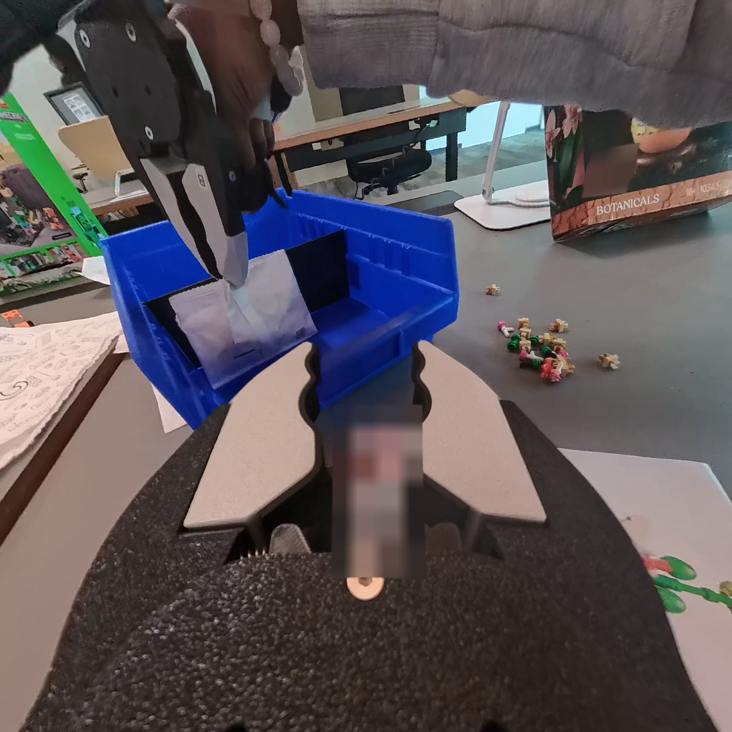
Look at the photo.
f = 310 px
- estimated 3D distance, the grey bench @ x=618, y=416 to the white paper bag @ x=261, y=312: 27 centimetres.
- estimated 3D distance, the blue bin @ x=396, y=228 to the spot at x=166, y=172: 17 centimetres.
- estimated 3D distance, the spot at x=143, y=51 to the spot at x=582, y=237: 44 centimetres.
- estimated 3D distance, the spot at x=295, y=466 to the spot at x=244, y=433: 2 centimetres.
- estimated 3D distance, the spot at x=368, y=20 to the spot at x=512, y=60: 8 centimetres.
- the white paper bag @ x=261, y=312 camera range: 26 centimetres.
